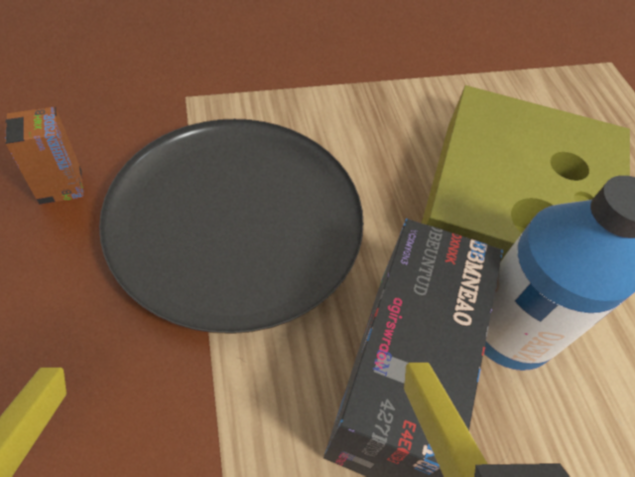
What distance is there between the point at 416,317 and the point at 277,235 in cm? Around 15.1 centimeters.
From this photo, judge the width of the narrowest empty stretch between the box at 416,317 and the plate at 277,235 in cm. Around 2.3 centimeters.
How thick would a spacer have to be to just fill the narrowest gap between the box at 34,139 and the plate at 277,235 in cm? Around 2.5 centimeters.
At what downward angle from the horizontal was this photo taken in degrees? Around 56 deg.
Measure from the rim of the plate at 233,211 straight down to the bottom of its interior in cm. Around 1.3 centimeters.
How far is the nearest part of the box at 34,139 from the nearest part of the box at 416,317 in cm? Around 25.0 centimeters.
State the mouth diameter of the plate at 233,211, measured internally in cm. Around 20.3 centimeters.
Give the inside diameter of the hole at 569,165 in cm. Around 3.0 centimeters.
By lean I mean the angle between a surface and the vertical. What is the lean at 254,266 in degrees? Around 90 deg.
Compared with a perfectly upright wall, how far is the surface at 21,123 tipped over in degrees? Around 90 deg.
